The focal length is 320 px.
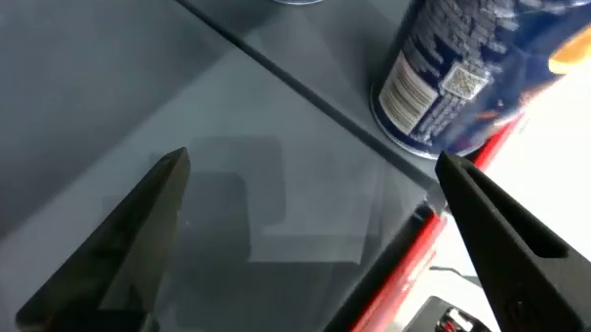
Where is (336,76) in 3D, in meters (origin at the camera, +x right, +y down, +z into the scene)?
(0.024, -0.051, 0.188)

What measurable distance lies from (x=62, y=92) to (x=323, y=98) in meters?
0.14

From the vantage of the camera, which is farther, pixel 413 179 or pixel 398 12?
pixel 398 12

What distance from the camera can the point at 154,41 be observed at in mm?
193

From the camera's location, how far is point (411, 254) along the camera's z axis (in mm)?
152

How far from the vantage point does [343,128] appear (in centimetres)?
17.6

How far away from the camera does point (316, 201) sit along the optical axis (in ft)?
0.52

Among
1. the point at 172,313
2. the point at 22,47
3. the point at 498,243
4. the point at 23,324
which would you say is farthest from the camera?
the point at 22,47

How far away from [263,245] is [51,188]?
0.11 m

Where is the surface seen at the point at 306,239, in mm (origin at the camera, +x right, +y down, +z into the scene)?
(5, 35, 151)

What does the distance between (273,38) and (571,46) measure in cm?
14.3

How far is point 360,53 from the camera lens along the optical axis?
0.641ft

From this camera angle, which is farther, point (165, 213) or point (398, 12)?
point (398, 12)

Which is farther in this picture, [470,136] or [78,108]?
[78,108]

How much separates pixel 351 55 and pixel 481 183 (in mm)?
115

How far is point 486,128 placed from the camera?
14.0cm

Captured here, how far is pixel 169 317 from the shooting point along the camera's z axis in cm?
13.5

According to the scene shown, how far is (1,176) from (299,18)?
0.18m

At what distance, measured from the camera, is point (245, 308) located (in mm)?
138

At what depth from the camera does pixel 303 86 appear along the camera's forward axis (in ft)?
0.61

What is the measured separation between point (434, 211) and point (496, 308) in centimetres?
7.2

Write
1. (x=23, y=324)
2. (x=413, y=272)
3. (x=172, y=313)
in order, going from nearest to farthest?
1. (x=23, y=324)
2. (x=172, y=313)
3. (x=413, y=272)

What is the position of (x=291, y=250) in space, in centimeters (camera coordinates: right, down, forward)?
(-0.2, 4.0, 14.8)
